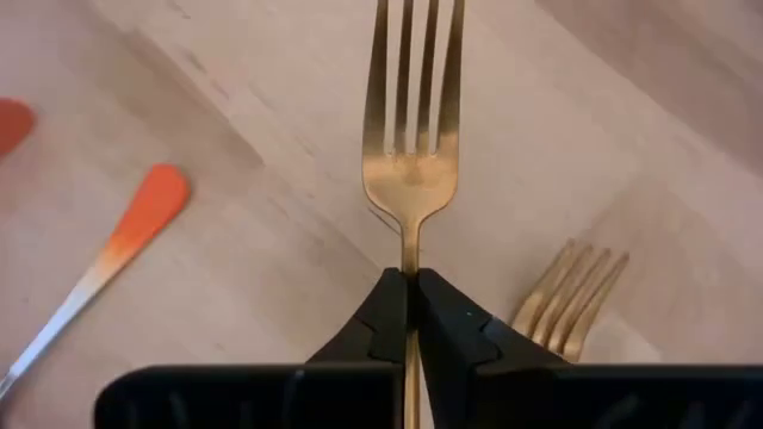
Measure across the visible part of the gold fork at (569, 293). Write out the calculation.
Physical size ≈ 2.4 cm
Edges: (540, 278), (599, 308)
Size in pixels = √((599 − 540)² + (308 − 278)²) = 66 px
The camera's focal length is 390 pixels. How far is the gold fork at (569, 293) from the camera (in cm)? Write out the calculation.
Depth = focal length × physical size / size in pixels = 390 × 2.4 / 66 = 14.2 cm
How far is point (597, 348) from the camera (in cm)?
13.7
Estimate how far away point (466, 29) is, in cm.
14.0
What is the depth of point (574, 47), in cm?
13.8
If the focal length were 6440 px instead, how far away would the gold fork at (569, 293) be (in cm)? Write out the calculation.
Depth = focal length × physical size / size in pixels = 6440 × 2.4 / 66 = 234.2 cm
